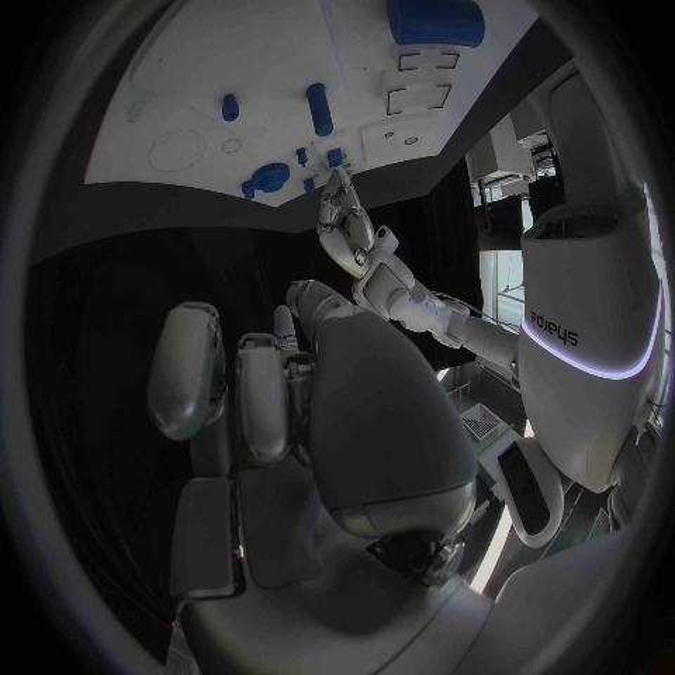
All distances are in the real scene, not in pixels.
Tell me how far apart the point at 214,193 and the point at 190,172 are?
0.280 feet

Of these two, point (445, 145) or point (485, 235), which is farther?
point (485, 235)

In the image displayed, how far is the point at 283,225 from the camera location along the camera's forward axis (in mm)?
618

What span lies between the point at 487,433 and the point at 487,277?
1828 mm

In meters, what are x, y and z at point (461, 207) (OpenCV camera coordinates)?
(1.017, -0.814, 1.150)

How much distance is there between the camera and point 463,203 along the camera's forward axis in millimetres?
1139

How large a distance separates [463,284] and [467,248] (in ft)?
0.784

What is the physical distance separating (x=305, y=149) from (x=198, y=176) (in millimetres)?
150

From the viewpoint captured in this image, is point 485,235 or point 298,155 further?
point 485,235

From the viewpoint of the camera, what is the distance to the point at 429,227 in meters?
1.256

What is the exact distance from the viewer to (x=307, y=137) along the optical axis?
0.625ft

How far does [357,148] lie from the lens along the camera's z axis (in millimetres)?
239

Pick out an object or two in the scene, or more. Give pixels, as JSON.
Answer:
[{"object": "board", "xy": [183, 86]}]

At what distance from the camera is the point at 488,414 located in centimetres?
211.8

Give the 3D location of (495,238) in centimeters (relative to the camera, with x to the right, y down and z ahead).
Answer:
(129.3, -62.4, 109.0)

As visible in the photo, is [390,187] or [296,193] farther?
[390,187]

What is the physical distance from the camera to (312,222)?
72.0cm

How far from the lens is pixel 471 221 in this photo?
1.152 metres
